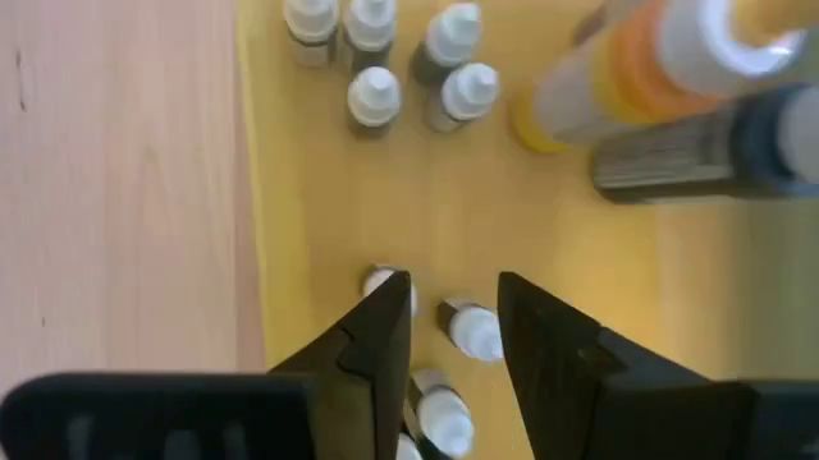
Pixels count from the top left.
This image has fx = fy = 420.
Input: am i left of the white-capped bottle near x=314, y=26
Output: no
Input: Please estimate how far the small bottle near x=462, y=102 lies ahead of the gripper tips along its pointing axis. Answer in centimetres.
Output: The small bottle near x=462, y=102: 6.0 cm.
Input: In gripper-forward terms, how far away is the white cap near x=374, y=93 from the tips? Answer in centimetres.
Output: It's 4.6 cm.
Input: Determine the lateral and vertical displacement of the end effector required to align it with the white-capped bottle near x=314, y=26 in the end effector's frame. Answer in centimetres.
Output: The sideways and vertical offset from the gripper's axis to the white-capped bottle near x=314, y=26 is 4.4 cm left and 7.2 cm up.
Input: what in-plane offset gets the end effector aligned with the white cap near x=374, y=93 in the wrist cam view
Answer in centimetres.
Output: 2.2 cm left and 5.0 cm up in the end effector's frame.
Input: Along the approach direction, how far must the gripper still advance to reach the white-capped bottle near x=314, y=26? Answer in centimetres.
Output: 6.1 cm ahead.
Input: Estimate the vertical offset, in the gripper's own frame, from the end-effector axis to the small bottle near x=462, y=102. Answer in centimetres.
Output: Looks like 4.7 cm up.
